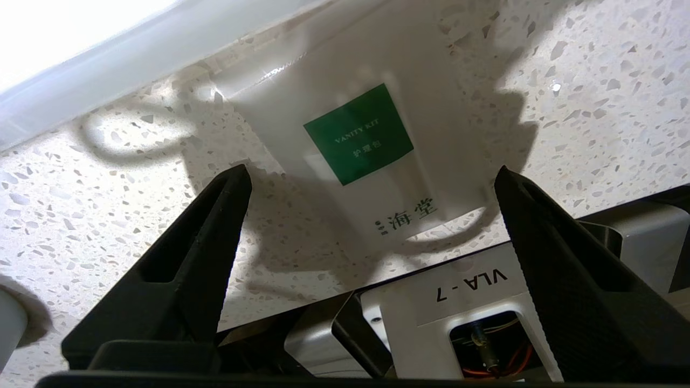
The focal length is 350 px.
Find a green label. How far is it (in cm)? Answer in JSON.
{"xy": [358, 133], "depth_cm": 12.1}
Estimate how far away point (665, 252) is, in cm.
29.7
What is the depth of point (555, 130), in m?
0.131
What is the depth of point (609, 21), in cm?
10.8
